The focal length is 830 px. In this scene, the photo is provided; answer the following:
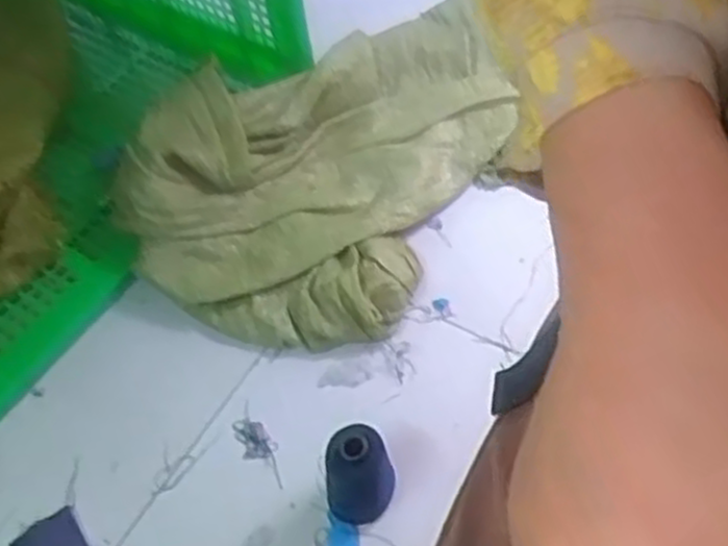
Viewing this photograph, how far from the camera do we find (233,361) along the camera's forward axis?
888mm

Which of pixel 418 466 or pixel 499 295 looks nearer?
pixel 418 466

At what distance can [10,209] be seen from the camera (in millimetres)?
937

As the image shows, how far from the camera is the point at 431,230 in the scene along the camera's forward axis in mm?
949

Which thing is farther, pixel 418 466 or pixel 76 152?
pixel 76 152

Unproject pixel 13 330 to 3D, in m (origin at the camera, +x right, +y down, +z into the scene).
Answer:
(-0.387, 0.063, 0.934)

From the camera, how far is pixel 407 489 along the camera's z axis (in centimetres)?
80.5

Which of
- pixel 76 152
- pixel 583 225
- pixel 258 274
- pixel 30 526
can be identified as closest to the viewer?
pixel 583 225

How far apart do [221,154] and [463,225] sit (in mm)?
288

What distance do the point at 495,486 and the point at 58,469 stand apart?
0.625m

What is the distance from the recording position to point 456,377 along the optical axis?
0.859 metres

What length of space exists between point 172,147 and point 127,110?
0.697ft

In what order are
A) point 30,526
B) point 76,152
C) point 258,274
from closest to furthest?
point 30,526, point 258,274, point 76,152

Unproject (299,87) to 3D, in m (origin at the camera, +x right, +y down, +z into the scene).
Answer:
(-0.080, -0.230, 1.024)

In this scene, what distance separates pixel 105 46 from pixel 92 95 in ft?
0.317

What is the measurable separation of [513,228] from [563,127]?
0.734 m

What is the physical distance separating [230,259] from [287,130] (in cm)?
17.8

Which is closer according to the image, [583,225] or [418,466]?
[583,225]

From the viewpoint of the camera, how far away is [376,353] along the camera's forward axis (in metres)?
0.871

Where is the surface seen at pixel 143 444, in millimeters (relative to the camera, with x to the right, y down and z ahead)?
(-220, 171, 842)

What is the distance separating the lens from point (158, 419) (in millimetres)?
854

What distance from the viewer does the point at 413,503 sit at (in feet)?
2.612

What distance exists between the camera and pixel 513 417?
1.102 feet
